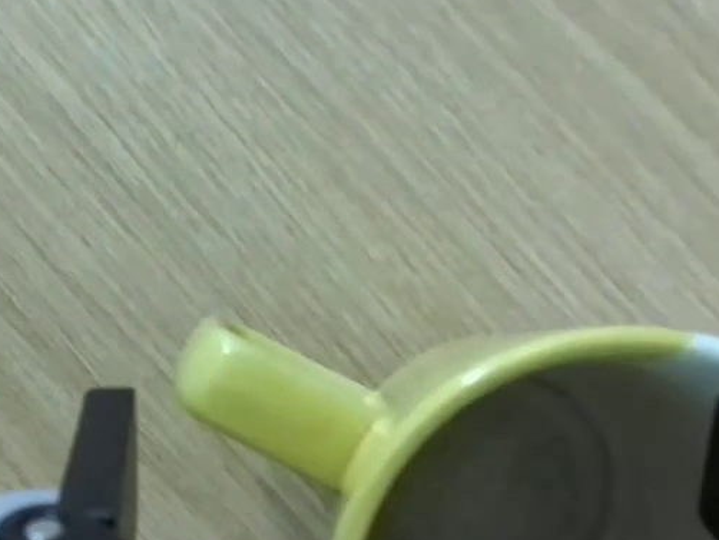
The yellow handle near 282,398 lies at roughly 17.5 centimeters from the camera.
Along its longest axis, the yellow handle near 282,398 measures 3.3 centimeters.
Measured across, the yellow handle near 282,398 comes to 1.8 centimeters.
